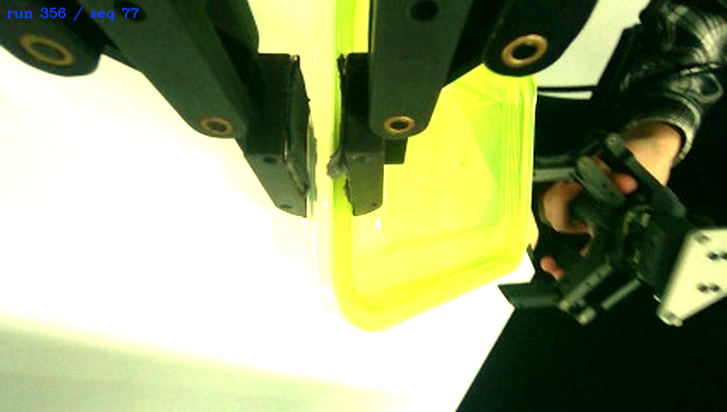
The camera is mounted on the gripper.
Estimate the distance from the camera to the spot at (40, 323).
about 5.1 in
